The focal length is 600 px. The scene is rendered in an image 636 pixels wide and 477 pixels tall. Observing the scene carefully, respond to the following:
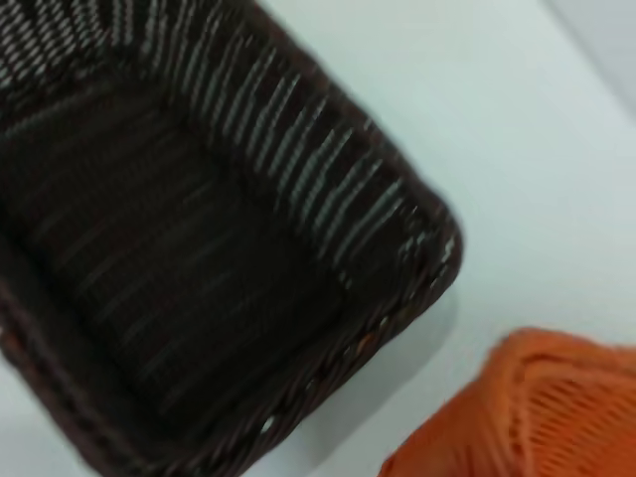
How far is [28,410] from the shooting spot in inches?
12.45

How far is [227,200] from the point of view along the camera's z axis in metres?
0.39

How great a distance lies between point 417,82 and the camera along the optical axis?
480mm

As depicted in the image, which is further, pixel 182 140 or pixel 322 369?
pixel 182 140

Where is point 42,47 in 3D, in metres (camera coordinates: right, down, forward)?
(-0.180, -0.123, 0.387)

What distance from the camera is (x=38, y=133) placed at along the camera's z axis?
0.39 metres

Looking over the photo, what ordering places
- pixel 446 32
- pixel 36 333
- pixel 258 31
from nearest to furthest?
pixel 36 333 < pixel 258 31 < pixel 446 32

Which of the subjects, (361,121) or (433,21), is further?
(433,21)

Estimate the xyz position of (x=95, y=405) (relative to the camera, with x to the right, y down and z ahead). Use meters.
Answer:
(-0.091, 0.066, 0.242)

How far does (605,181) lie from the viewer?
0.47 metres

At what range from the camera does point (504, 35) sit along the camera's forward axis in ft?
1.73

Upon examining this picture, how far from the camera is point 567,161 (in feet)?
1.54

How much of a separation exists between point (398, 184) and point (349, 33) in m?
0.21

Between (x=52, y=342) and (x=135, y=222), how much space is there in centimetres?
13.2

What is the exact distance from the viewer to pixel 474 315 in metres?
0.39

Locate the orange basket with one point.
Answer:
[537, 418]

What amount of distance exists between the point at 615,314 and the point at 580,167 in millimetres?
122

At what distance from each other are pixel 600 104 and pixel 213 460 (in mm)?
435
